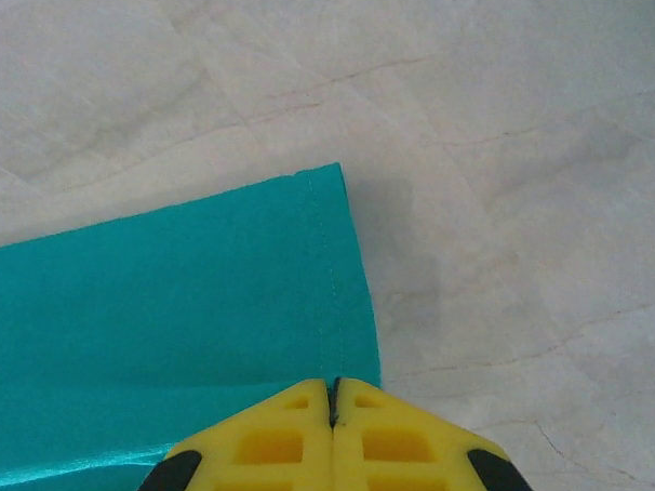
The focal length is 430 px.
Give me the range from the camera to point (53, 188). Estimated at 0.175m.
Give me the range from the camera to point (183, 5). Estimated at 0.163m.
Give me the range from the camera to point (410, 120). Estimated at 0.158m.
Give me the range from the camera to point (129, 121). Estimated at 0.169m.
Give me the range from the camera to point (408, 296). Estimated at 0.164m.
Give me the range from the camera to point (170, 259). Estimated at 0.170m.
